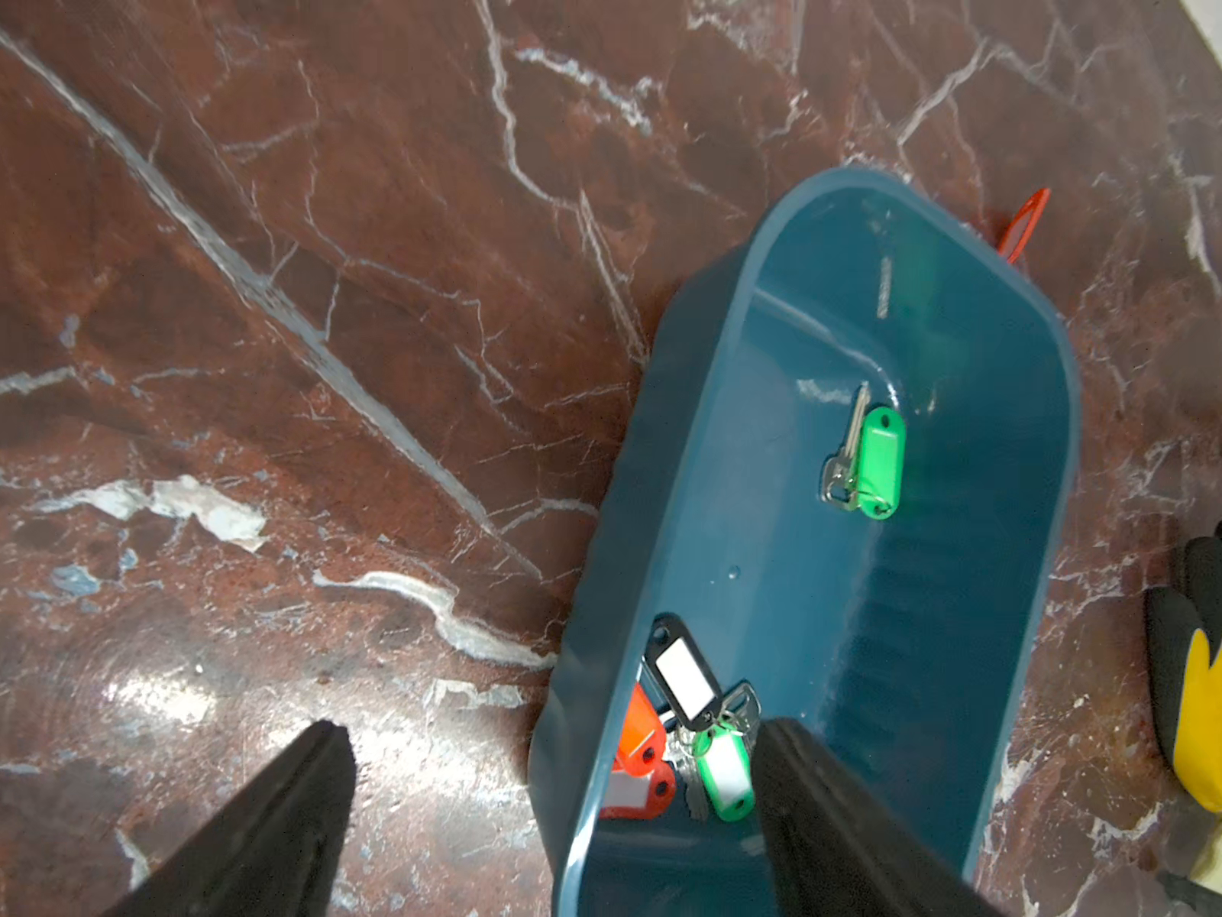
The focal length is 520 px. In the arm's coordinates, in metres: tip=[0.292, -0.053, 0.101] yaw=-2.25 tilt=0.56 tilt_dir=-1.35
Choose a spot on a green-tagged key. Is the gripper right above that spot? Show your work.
Green-tagged key: at (883, 431)
Spot straight below the gripper: (457, 601)
Error right in the image ≈ 0.195 m
Error up in the image ≈ 0.055 m
Image right, in the arm's axes = (cos(yaw), sin(yaw)) = (cos(-2.25), sin(-2.25)) = (-0.628, -0.778)
Image up, in the arm's axes = (-sin(yaw), cos(yaw)) = (0.778, -0.628)
Move = error right · image right + error up · image up = 0.195 · (-0.628, -0.778) + 0.055 · (0.778, -0.628) = (-0.080, -0.186) m
Target = tip + move = (0.292, -0.053) + (-0.080, -0.186) = (0.212, -0.239) m
Length of the move = √((-0.080)² + (-0.186)²) = 0.202 m
Lined up (within 0.02 m)? 0.202 ≥ 0.02, so no
